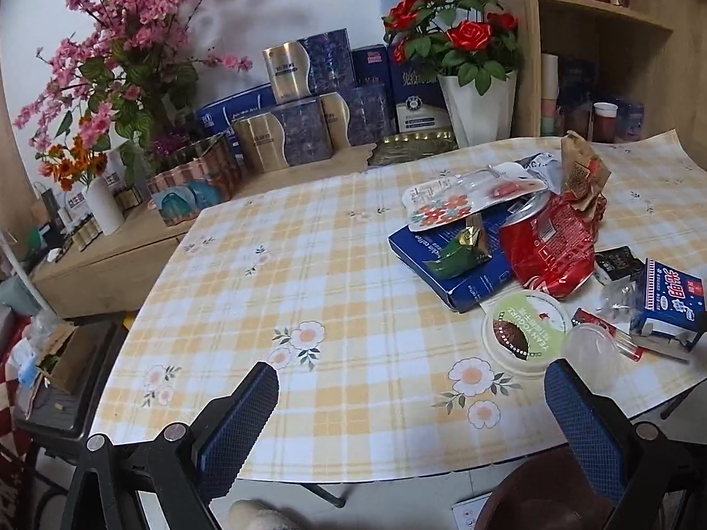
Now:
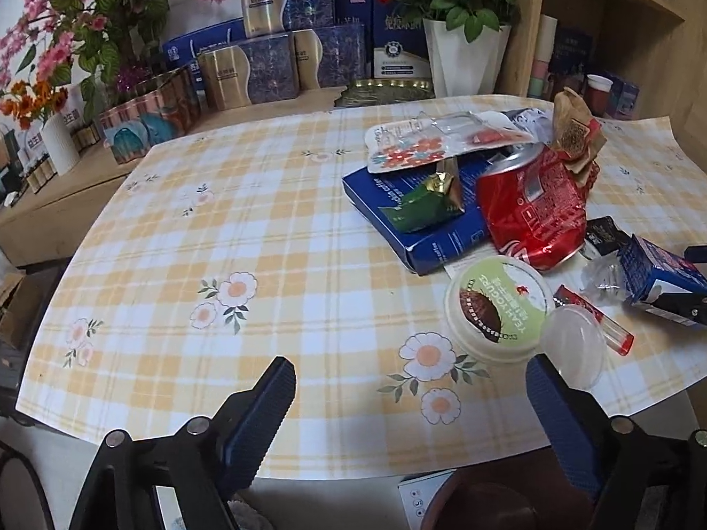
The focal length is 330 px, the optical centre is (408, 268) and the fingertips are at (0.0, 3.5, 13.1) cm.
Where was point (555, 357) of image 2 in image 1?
[575, 365]
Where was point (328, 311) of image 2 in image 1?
[387, 347]
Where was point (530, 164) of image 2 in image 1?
[541, 211]
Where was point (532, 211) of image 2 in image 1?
[547, 250]
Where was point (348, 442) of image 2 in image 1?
[411, 447]
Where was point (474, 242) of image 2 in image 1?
[502, 281]
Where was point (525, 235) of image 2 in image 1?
[544, 270]
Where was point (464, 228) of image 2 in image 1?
[493, 271]
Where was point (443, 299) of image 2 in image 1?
[480, 330]
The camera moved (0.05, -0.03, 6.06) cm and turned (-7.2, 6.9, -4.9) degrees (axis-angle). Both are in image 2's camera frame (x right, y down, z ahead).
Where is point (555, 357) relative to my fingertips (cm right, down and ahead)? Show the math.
In image 1: (575, 365)
Lens distortion: too large to triangulate
Depth by eye ≈ 21.8 cm
Right of the camera ≈ 10.7 cm
Down from the camera ≈ 6.5 cm
Offset = (right, down, depth) - fingertips = (10.7, 6.5, 21.8) - (0.0, 3.5, 13.1) = (10.7, 3.0, 8.7) cm
Between the fingers? no
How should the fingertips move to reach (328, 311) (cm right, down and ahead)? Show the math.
In image 1: (387, 347)
Lens distortion: too large to triangulate
Depth by eye ≈ 25.1 cm
Right of the camera ≈ -6.3 cm
Down from the camera ≈ 3.3 cm
Offset = (right, down, depth) - fingertips = (-6.3, 3.3, 25.1) - (0.0, 3.5, 13.1) = (-6.3, -0.2, 12.0) cm
Between the fingers? no
